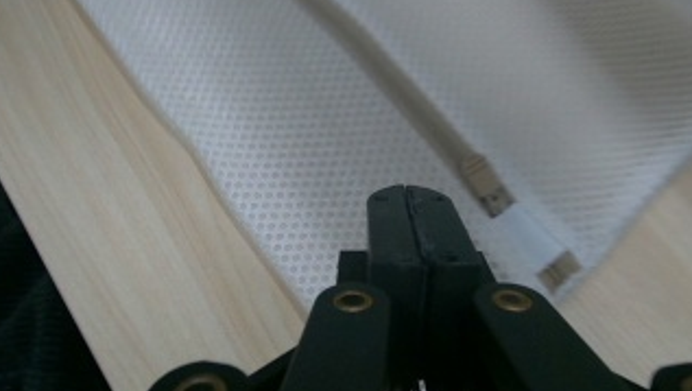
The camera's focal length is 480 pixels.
camera depth of the spot at pixel 348,12 = 203 mm
estimated depth of the spot at pixel 446,341 = 73 mm
the spot at pixel 634,361 distance to camera = 159 mm
depth to the spot at pixel 118,217 = 181 mm
the spot at pixel 450,164 range from camera = 181 mm
the spot at pixel 97,49 camera range = 205 mm
the spot at pixel 446,341 ↔ the spot at pixel 634,361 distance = 124 mm
Euclidean distance the spot at pixel 118,217 to the spot at pixel 348,12 = 124 mm
